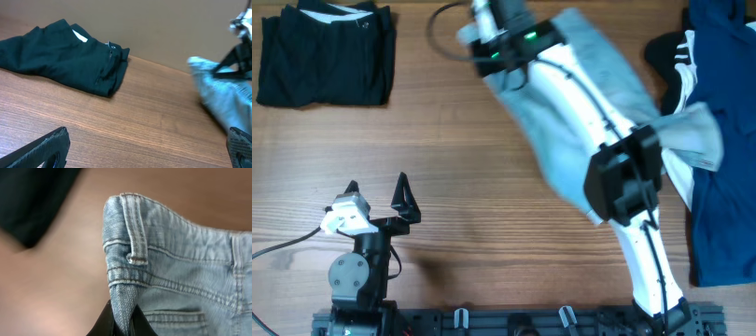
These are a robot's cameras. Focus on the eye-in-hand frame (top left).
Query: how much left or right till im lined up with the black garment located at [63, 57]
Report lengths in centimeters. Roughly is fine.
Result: It's 22cm left.
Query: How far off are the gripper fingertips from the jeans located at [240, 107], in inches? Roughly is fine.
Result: 12in in a straight line.
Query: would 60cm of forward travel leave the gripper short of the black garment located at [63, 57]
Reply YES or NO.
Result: NO
